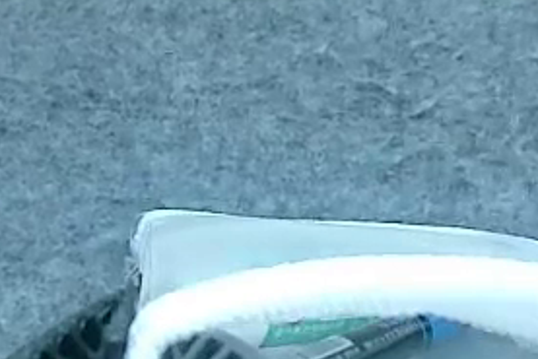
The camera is 0.302 m above the floor.
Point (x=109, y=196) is 0.000 m above the floor.
